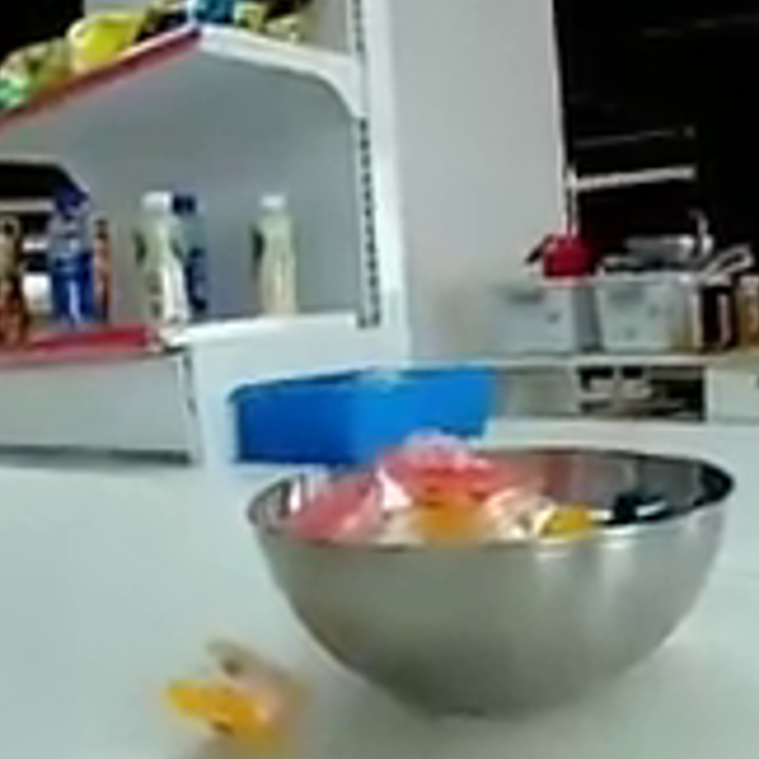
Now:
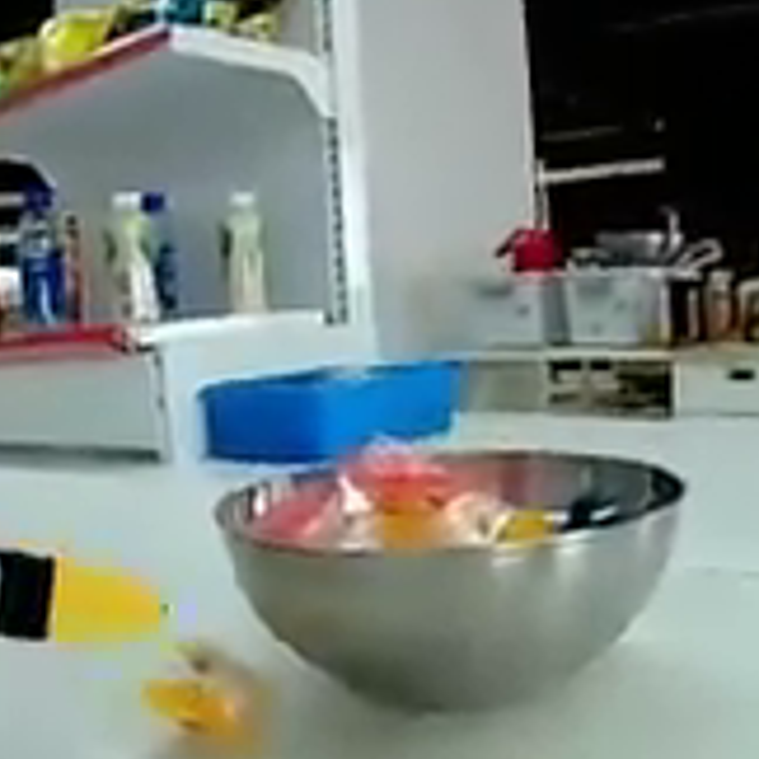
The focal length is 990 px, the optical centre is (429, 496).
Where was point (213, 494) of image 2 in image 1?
[245, 493]
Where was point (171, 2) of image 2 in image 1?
[200, 2]
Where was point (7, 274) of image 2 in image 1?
[36, 279]
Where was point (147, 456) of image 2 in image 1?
[177, 459]
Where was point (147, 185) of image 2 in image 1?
[177, 186]
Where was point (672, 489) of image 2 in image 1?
[720, 485]
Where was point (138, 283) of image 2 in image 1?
[168, 284]
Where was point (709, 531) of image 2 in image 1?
[746, 533]
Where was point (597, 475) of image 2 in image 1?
[642, 471]
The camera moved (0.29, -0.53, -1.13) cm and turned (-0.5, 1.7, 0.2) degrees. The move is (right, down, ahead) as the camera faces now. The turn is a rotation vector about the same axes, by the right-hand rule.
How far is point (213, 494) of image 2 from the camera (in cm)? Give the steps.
Same point in image 1: (245, 493)
Lens distortion: small
Without the rotation = (245, 493) rotated by (0.5, -1.7, -0.2) degrees = (214, 485)
Disparity in y = 485 - 494 = -9 px, too small to triangulate
Estimated depth ≈ 95.3 cm
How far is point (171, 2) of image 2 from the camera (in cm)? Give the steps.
Same point in image 1: (200, 2)
Lens distortion: too large to triangulate
Estimated depth ≈ 113.8 cm
